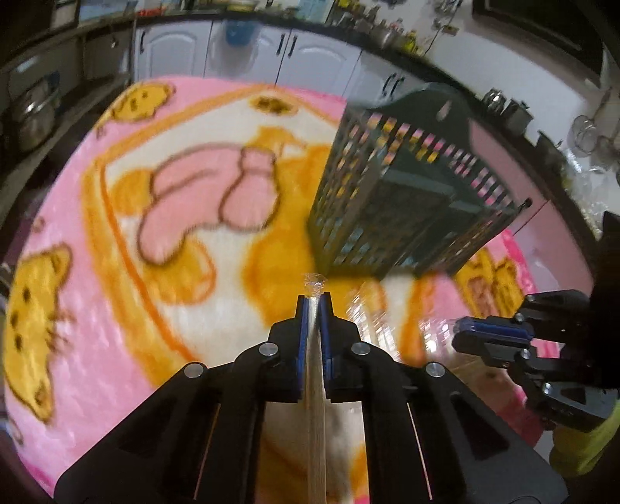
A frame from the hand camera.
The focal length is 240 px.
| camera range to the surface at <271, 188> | 9.4 in |
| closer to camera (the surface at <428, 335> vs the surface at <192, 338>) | the surface at <192, 338> |
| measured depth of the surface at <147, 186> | 7.7 in |
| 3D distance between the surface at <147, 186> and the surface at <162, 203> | 1.3 in |
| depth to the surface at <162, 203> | 7.5 in |
